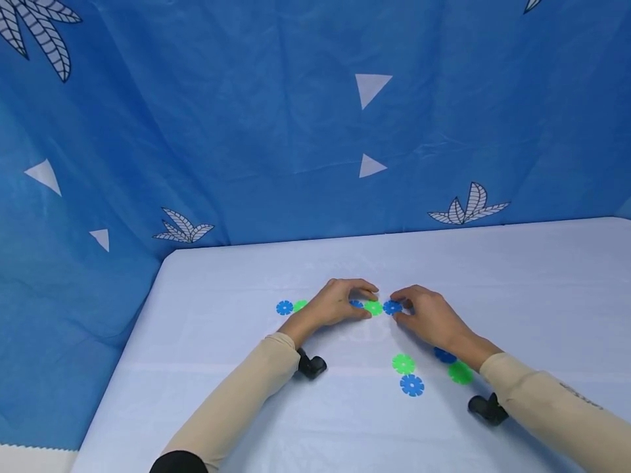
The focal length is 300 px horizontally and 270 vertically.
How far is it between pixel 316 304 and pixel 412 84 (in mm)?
387

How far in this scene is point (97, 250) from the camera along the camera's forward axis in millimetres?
462

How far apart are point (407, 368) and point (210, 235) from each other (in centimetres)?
49.5

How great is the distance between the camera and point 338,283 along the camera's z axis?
0.513m

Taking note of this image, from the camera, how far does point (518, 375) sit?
358 millimetres

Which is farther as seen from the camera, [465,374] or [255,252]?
[255,252]

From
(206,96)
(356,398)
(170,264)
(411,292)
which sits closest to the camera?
(206,96)

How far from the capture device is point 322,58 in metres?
0.398

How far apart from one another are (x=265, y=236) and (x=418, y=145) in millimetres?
373

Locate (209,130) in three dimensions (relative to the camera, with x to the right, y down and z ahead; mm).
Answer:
(-162, -179, 448)

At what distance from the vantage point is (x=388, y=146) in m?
0.517

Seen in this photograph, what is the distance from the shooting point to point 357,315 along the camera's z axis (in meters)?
0.514

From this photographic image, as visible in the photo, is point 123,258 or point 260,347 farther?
point 123,258

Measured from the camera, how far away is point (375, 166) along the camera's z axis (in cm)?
54.3

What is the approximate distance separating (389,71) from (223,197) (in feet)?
1.190

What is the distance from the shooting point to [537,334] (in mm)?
577

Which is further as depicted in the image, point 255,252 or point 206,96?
point 255,252

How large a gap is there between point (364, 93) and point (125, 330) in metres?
0.623

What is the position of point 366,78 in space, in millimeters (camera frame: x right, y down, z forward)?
(69, -241, 424)

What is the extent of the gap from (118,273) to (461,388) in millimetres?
596

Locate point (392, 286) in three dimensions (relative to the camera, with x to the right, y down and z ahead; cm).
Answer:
(14.5, 10.6, 58.9)

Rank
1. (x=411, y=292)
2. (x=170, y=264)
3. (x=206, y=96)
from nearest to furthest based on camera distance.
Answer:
(x=206, y=96) < (x=411, y=292) < (x=170, y=264)

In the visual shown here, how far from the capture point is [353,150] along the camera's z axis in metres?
0.513
